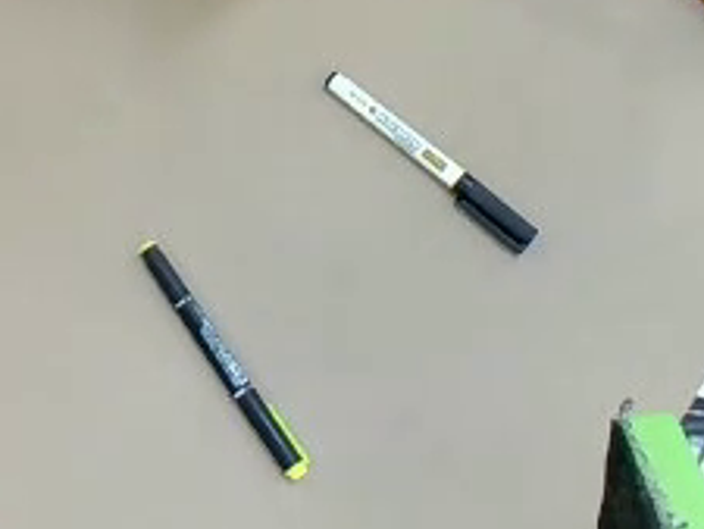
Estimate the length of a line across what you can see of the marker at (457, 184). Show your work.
Actual size ≈ 13.7 cm
Edges: (329, 77), (528, 243)
Size in the image = √((528 − 329)² + (243 − 77)²) = 259 px
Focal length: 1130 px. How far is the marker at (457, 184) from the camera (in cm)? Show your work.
Distance = focal length × actual size ÷ size in the image = 1130 × 13.7 ÷ 259 = 59.8 cm
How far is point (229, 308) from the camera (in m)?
0.546
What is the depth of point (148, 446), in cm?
51.1
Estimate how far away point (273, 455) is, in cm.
51.4
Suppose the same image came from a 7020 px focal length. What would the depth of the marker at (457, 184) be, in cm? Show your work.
Distance = focal length × actual size ÷ size in the image = 7020 × 13.7 ÷ 259 = 371.3 cm
